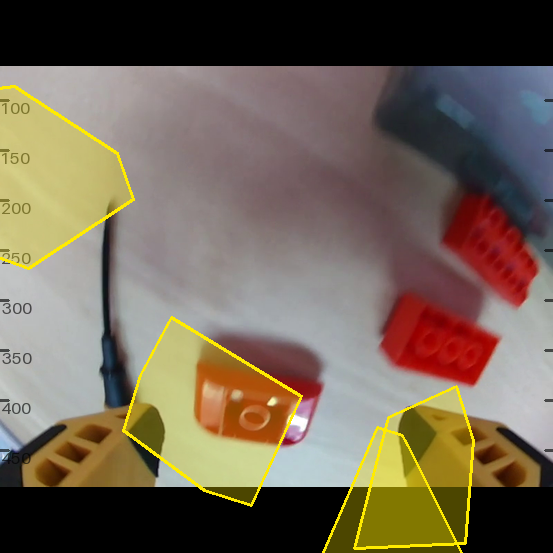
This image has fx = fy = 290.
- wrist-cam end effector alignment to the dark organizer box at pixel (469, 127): 6 centimetres to the right, 10 centimetres up.
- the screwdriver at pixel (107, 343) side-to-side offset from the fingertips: 9 centimetres to the left.
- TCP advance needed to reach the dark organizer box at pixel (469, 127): 2 centimetres.
